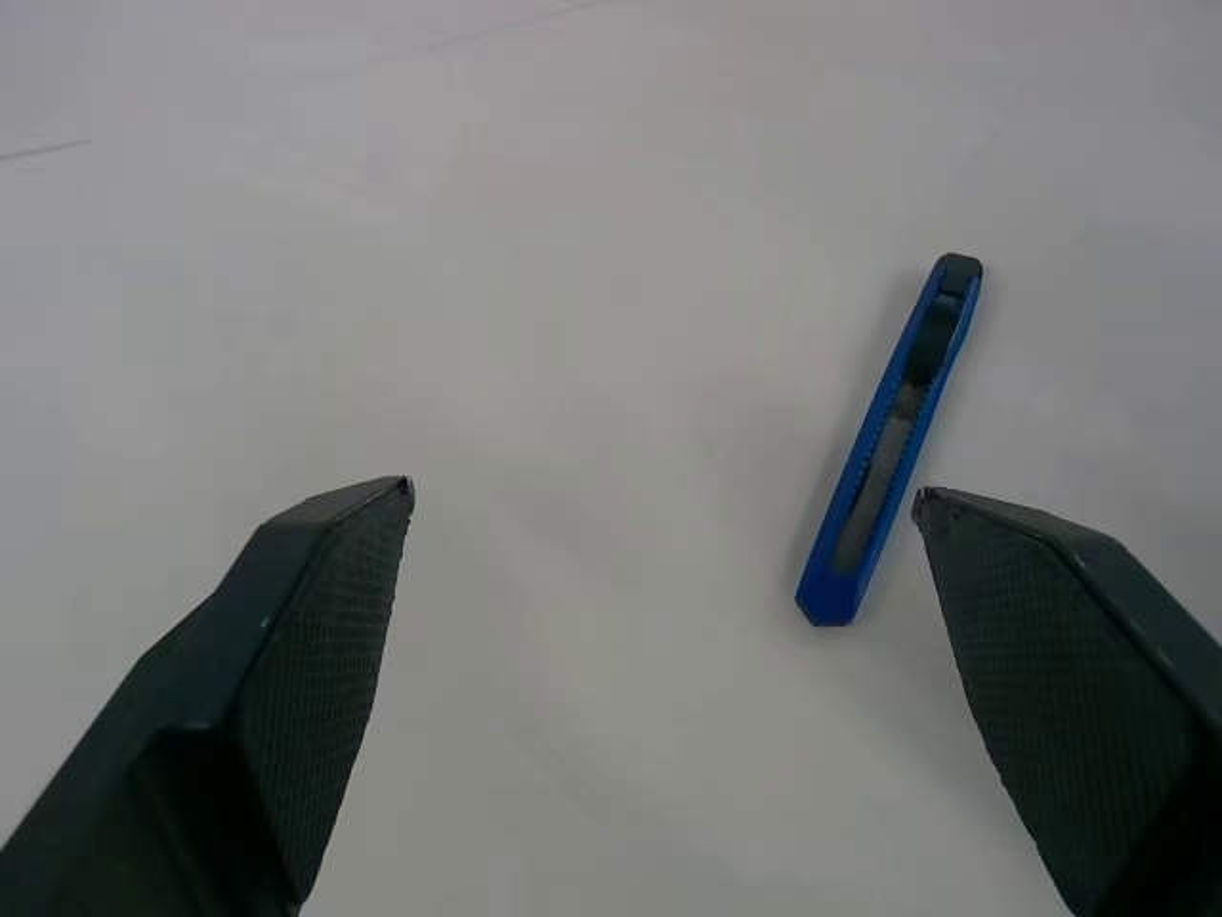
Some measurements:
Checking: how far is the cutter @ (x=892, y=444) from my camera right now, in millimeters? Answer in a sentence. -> The depth is 201 millimeters.
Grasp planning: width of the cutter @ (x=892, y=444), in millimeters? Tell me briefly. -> About 16 millimeters.
